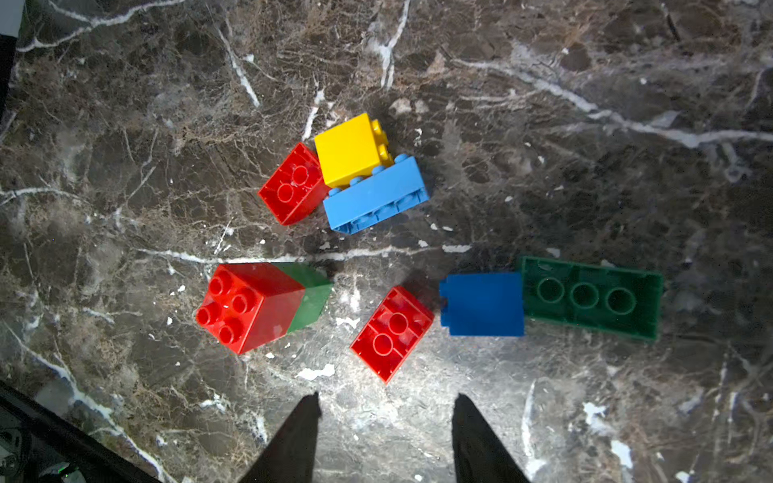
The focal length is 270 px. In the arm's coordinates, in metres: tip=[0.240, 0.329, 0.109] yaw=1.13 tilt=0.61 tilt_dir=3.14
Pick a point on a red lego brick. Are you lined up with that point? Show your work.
Red lego brick: pixel (401, 320)
Spot straight below the gripper: (418, 346)
Gap right in the picture ~ -0.011 m
Gap up in the picture ~ 0.014 m
Picture right, in the arm's axes = (cos(yaw), sin(yaw)) = (cos(1.13), sin(1.13)) = (0.427, 0.904)
Picture up, in the arm's axes = (-sin(yaw), cos(yaw)) = (-0.904, 0.427)
Move = gap right * picture right + gap up * picture up = -0.011 * (0.427, 0.904) + 0.014 * (-0.904, 0.427) = (-0.017, -0.004) m
Goal = tip + move = (0.240, 0.329) + (-0.017, -0.004) = (0.223, 0.325) m
Length of the move = sqrt((-0.017)**2 + (-0.004)**2) = 0.017 m
Lined up (within 0.02 m)? 0.017 < 0.02, so yes
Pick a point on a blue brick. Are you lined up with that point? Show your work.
Blue brick: pixel (382, 195)
Spot straight below the gripper: (418, 346)
Gap right in the picture ~ -0.020 m
Gap up in the picture ~ 0.086 m
Picture right, in the arm's axes = (cos(yaw), sin(yaw)) = (cos(1.13), sin(1.13)) = (0.427, 0.904)
Picture up, in the arm's axes = (-sin(yaw), cos(yaw)) = (-0.904, 0.427)
Move = gap right * picture right + gap up * picture up = -0.020 * (0.427, 0.904) + 0.086 * (-0.904, 0.427) = (-0.086, 0.019) m
Goal = tip + move = (0.240, 0.329) + (-0.086, 0.019) = (0.154, 0.348) m
Length of the move = sqrt((-0.086)**2 + 0.019**2) = 0.088 m
Lined up (within 0.02 m)? 0.088 >= 0.02, so no
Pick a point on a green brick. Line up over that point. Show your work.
Green brick: pixel (605, 299)
Spot straight below the gripper: (418, 346)
Gap right in the picture ~ 0.098 m
Gap up in the picture ~ 0.031 m
Picture right, in the arm's axes = (cos(yaw), sin(yaw)) = (cos(1.13), sin(1.13)) = (0.427, 0.904)
Picture up, in the arm's axes = (-sin(yaw), cos(yaw)) = (-0.904, 0.427)
Move = gap right * picture right + gap up * picture up = 0.098 * (0.427, 0.904) + 0.031 * (-0.904, 0.427) = (0.014, 0.102) m
Goal = tip + move = (0.240, 0.329) + (0.014, 0.102) = (0.254, 0.431) m
Length of the move = sqrt(0.014**2 + 0.102**2) = 0.103 m
Already lined up (within 0.02 m)? 0.103 >= 0.02, so no
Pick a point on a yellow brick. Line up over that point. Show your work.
Yellow brick: pixel (352, 145)
Spot straight below the gripper: (418, 346)
Gap right in the picture ~ -0.038 m
Gap up in the picture ~ 0.117 m
Picture right, in the arm's axes = (cos(yaw), sin(yaw)) = (cos(1.13), sin(1.13)) = (0.427, 0.904)
Picture up, in the arm's axes = (-sin(yaw), cos(yaw)) = (-0.904, 0.427)
Move = gap right * picture right + gap up * picture up = -0.038 * (0.427, 0.904) + 0.117 * (-0.904, 0.427) = (-0.122, 0.016) m
Goal = tip + move = (0.240, 0.329) + (-0.122, 0.016) = (0.118, 0.345) m
Length of the move = sqrt((-0.122)**2 + 0.016**2) = 0.123 m
Already lined up (within 0.02 m)? 0.123 >= 0.02, so no
